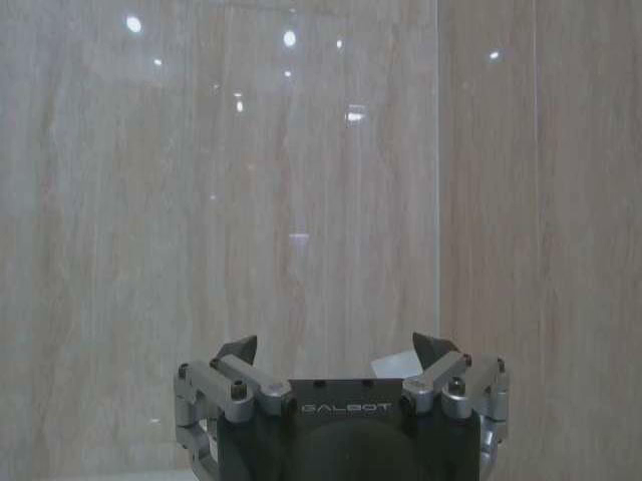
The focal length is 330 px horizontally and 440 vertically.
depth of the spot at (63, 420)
About 51.7 centimeters.

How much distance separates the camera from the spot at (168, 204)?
About 56.5 centimeters.

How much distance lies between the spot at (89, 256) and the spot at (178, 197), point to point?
About 16.1 centimeters.

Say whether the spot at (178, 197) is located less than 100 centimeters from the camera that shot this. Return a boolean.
True

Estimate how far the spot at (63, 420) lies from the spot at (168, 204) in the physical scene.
About 30.7 centimeters.

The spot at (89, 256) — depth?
About 54.4 centimeters.

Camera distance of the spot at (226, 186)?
About 57.8 centimeters.

